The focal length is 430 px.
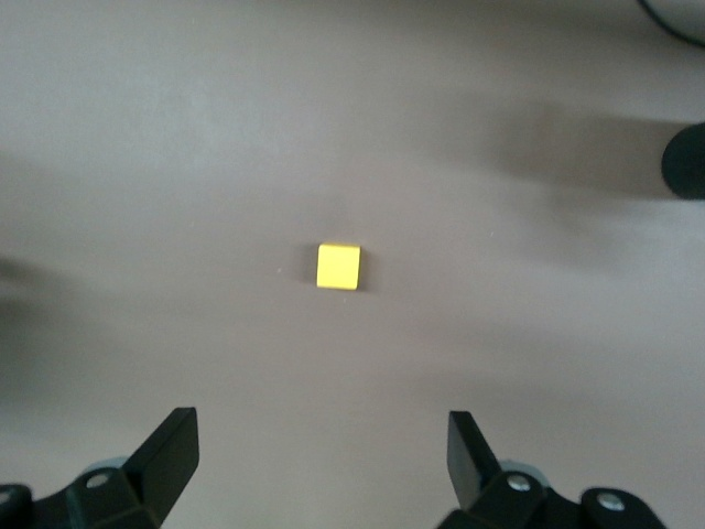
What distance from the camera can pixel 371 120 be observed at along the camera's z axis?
54.0 centimetres

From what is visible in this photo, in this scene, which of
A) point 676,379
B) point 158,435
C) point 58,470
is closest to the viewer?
point 158,435

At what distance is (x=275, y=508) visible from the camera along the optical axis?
24.14 inches

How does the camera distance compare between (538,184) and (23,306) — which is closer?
(538,184)

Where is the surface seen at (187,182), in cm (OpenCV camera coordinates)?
(-22.0, -11.0, 55.7)

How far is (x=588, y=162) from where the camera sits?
53.7 cm

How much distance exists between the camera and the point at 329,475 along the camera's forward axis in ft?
1.981

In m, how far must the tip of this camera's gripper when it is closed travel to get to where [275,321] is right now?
0.425

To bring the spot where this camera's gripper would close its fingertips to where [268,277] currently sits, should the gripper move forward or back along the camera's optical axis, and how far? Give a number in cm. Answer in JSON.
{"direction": "forward", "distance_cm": 40.6}

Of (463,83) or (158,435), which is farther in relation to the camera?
(463,83)

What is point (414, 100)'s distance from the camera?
0.535 metres

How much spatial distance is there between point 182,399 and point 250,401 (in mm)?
97

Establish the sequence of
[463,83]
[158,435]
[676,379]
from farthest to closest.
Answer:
[676,379] → [463,83] → [158,435]

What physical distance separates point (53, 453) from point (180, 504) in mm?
198

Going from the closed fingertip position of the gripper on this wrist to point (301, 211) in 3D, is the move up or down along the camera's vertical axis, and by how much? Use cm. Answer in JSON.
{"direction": "up", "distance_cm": 13.2}

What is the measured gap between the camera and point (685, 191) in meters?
0.512

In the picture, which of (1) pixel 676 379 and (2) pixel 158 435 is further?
(1) pixel 676 379

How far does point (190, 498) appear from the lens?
0.616 meters

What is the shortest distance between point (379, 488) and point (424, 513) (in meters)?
0.075

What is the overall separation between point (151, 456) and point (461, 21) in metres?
0.569

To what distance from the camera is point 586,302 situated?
56.0 centimetres

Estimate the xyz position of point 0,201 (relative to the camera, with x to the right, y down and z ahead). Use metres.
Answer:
(-0.477, -0.088, 0.568)

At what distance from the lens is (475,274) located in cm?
56.1

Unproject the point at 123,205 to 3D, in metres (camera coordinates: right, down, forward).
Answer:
(-0.308, -0.081, 0.564)

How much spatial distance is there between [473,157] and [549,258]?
0.543 ft

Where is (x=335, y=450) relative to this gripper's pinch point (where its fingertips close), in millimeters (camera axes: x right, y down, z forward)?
(-17, 199, 435)

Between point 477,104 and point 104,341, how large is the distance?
59.3 cm
